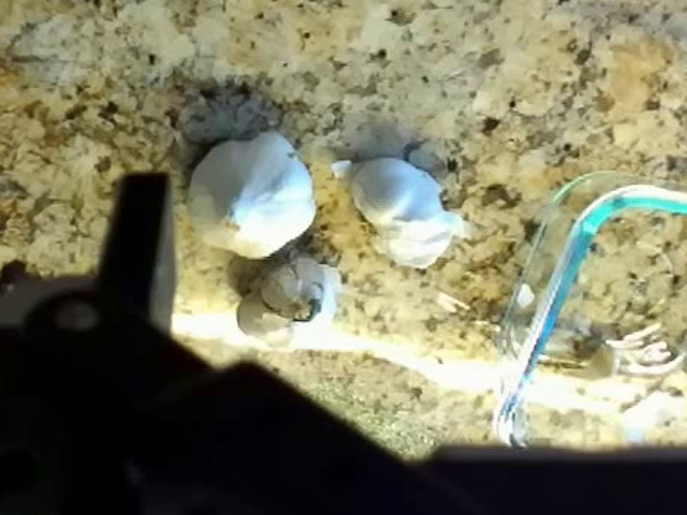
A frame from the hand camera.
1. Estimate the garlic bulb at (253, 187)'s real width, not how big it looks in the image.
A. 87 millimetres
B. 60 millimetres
B
